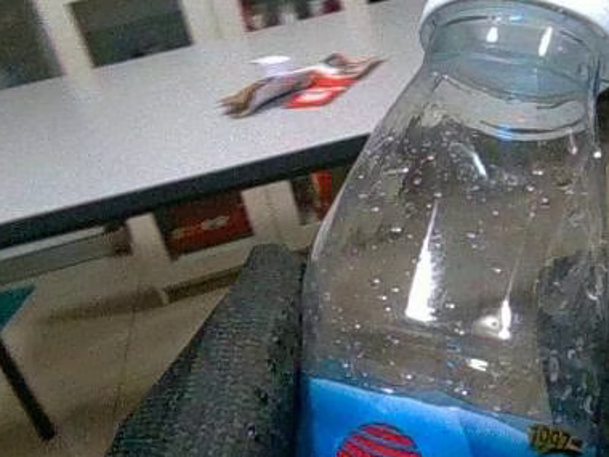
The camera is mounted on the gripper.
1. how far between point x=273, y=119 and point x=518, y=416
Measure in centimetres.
59.3cm
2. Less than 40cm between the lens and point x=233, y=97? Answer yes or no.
no
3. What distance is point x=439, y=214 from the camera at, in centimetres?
7.7cm
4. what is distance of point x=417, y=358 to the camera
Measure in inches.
2.7in
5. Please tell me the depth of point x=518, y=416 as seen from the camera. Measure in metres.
0.066m
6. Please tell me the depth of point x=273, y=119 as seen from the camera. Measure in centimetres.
64.3cm
